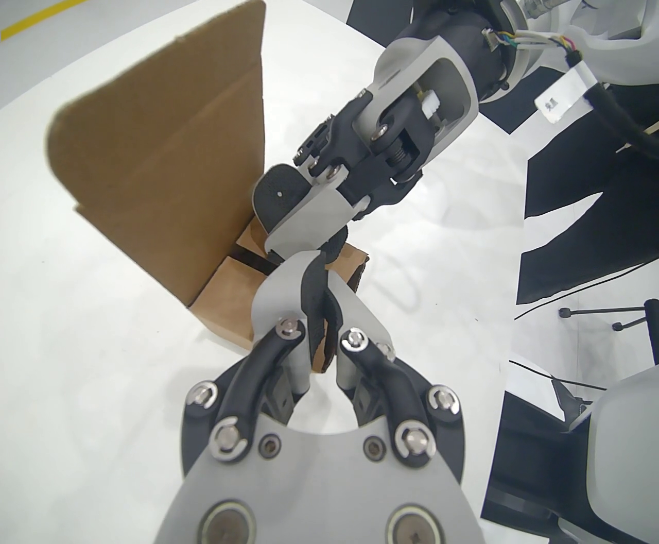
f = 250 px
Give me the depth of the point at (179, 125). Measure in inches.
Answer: 3 inches
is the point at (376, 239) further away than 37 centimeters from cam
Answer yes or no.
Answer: no
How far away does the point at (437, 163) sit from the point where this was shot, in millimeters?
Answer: 348 millimeters
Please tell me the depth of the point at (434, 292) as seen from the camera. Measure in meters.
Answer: 0.27 meters
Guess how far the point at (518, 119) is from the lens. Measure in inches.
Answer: 33 inches
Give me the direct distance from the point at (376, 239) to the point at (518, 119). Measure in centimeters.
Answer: 100 centimeters
